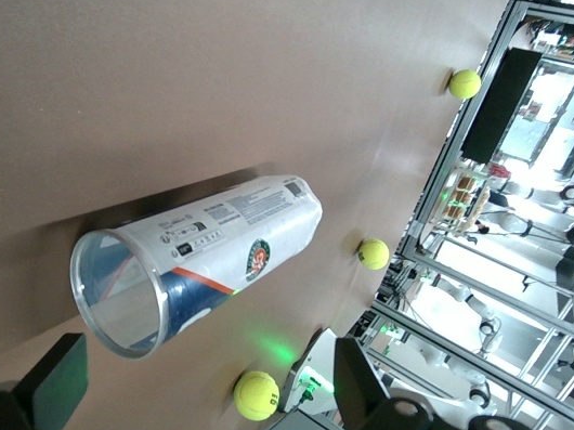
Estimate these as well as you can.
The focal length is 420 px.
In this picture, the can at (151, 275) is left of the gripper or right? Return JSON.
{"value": "left"}
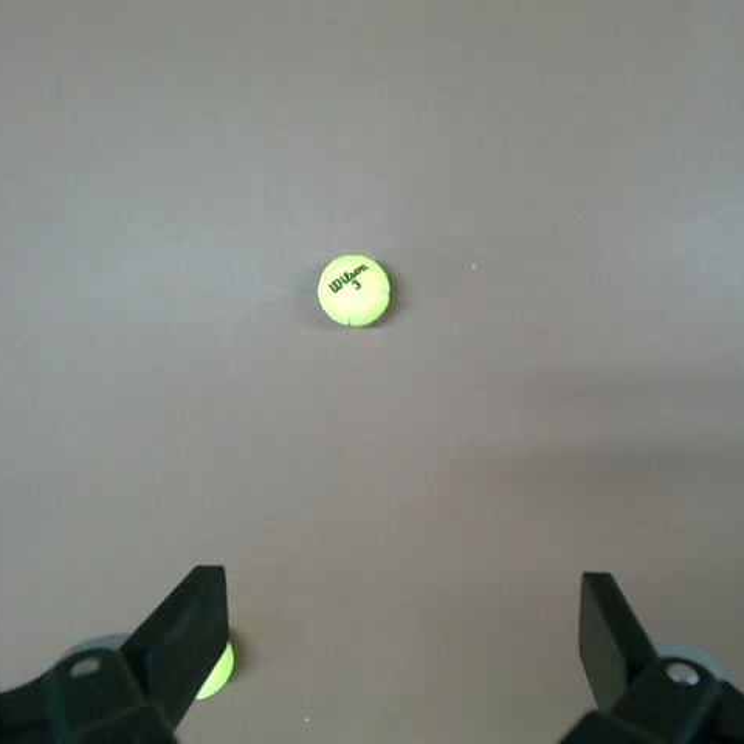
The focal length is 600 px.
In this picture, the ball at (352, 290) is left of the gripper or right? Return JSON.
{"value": "left"}
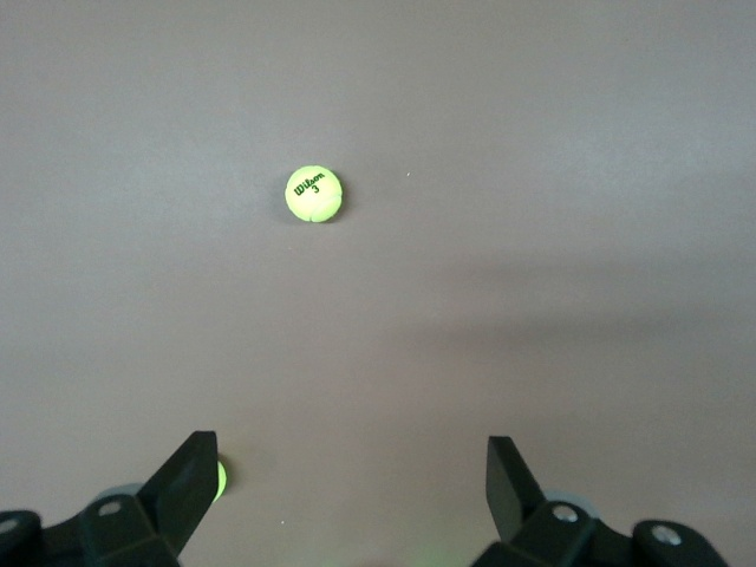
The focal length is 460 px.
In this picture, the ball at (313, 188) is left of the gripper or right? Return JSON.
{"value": "left"}
